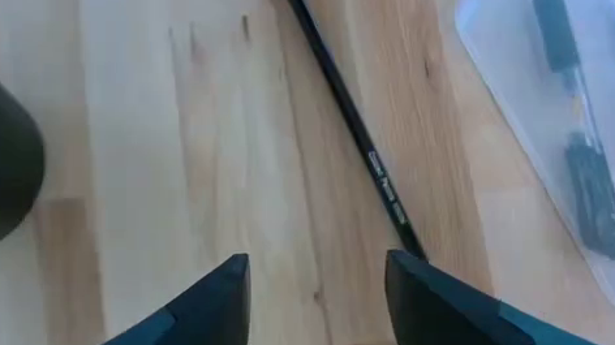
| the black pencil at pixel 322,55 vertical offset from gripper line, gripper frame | Up by 2.0 in. |
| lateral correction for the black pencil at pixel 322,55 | Right. |
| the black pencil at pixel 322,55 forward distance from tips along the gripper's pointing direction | 5.2 in. |
